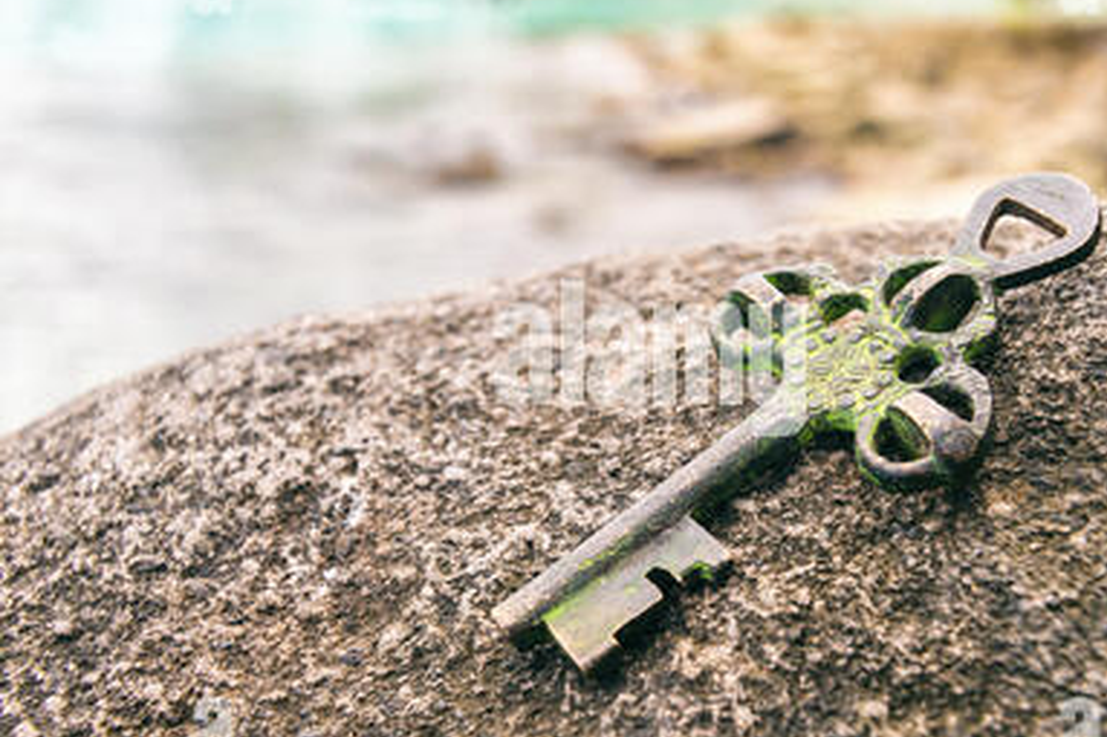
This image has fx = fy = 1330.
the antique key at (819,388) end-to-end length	9.9cm
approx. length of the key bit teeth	2.4cm
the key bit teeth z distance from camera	17.1cm
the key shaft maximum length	4.8cm
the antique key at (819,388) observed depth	18.5cm
